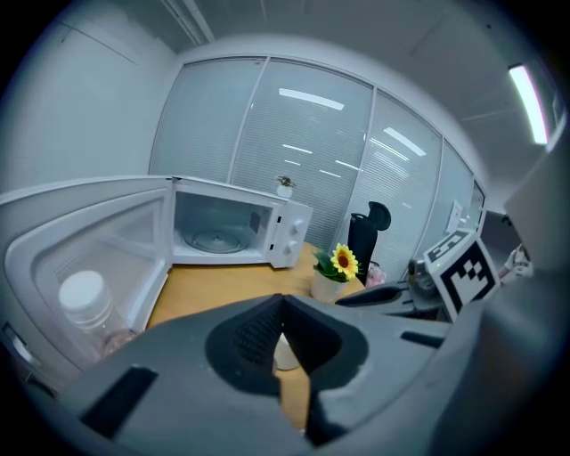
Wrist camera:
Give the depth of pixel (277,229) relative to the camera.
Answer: 46.0 centimetres
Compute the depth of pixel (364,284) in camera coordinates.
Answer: 75.8 centimetres
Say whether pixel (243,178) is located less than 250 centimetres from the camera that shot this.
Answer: Yes
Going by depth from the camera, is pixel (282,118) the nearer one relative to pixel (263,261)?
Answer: No
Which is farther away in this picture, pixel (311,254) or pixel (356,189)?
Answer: Pixel (356,189)
